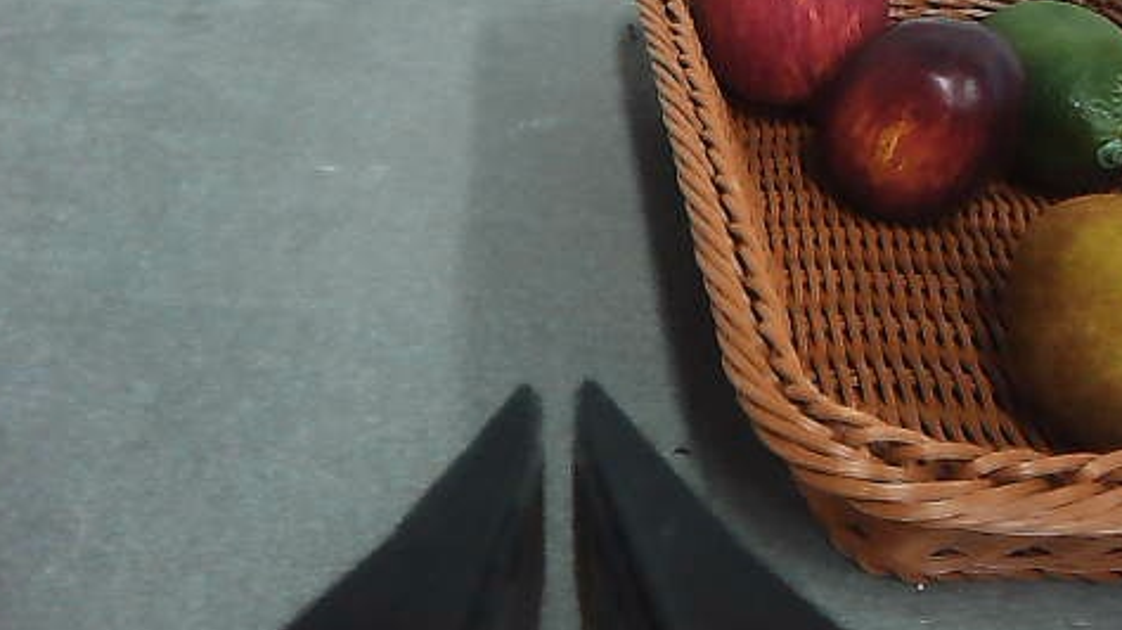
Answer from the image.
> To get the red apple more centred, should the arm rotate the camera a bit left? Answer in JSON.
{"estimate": "no"}
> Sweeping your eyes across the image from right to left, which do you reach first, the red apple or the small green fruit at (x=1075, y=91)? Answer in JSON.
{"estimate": "the small green fruit"}
